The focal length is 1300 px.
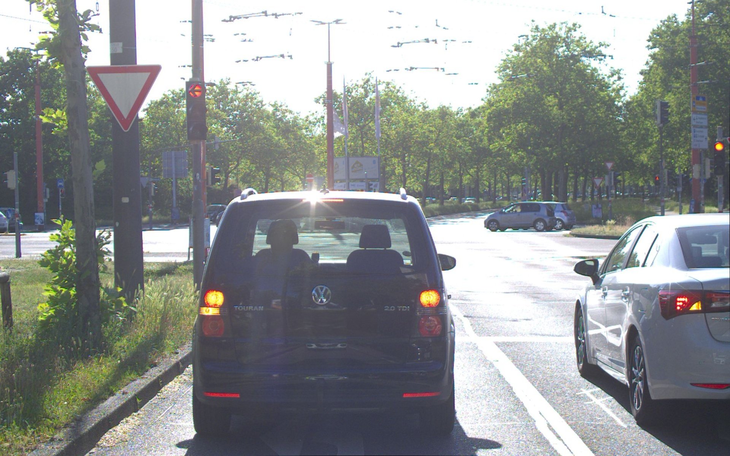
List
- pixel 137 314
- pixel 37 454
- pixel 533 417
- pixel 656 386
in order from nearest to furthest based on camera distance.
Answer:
pixel 37 454 < pixel 656 386 < pixel 533 417 < pixel 137 314

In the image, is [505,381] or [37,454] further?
[505,381]

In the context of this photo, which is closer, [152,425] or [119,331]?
[152,425]

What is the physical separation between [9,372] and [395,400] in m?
3.18

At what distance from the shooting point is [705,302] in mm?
8269

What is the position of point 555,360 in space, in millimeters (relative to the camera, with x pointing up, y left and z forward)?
(-1366, -1937, 13058)

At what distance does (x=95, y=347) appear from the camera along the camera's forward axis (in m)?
11.9

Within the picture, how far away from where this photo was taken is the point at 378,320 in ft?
26.6

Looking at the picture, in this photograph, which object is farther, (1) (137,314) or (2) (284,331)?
(1) (137,314)

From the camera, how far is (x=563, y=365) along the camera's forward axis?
12697 millimetres

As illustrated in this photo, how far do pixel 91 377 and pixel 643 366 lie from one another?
4.22 m

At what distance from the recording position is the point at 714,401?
8.12 m

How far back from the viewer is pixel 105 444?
27.0ft

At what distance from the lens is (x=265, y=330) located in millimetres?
7948

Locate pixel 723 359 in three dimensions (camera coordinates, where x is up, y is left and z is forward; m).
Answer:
(-0.84, -2.25, 8.10)

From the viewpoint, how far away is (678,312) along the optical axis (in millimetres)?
8489

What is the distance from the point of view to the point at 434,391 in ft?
26.0

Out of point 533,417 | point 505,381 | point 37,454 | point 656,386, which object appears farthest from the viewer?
point 505,381

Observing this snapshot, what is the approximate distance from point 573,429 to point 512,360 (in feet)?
13.5

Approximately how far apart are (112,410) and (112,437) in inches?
20.7

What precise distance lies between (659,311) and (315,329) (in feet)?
7.74

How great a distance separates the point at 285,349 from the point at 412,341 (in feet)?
2.63

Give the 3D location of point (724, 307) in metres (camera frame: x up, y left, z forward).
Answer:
(-0.52, -2.23, 8.04)
